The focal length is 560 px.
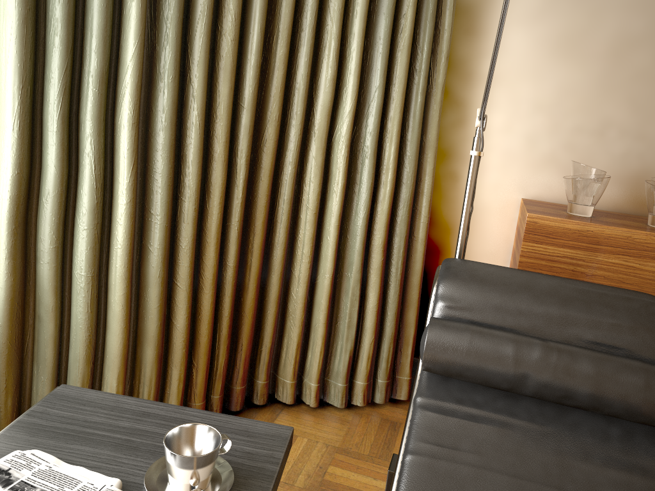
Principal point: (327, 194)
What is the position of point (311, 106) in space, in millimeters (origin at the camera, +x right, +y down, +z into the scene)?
(-59, -317, 2028)

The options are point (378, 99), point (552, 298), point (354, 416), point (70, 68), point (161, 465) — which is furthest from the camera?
point (354, 416)

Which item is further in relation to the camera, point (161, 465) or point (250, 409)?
point (250, 409)

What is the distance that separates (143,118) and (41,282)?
57 centimetres

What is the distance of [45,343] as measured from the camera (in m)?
1.68

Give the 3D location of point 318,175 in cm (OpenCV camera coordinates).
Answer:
(-3, -7, 205)

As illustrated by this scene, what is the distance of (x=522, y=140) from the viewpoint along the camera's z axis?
234 cm

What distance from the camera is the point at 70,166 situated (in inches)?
65.3

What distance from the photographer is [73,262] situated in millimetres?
1671

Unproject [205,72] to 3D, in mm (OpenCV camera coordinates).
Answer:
(-373, -374, 1728)

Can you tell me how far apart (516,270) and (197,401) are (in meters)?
1.16

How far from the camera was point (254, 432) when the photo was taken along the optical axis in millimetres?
1133

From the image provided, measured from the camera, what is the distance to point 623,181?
7.39 ft

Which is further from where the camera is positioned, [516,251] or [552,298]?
[516,251]

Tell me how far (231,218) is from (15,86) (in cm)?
75

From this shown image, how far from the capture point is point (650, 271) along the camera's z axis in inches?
73.3

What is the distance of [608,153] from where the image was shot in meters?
2.26

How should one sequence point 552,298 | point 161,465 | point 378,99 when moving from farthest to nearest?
point 378,99 → point 552,298 → point 161,465

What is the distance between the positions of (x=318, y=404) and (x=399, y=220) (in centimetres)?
78

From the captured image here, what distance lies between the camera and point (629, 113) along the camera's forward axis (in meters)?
2.22

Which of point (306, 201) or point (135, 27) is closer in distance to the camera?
point (135, 27)

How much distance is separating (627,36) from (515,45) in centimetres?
41

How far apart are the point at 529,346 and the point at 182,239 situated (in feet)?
3.53
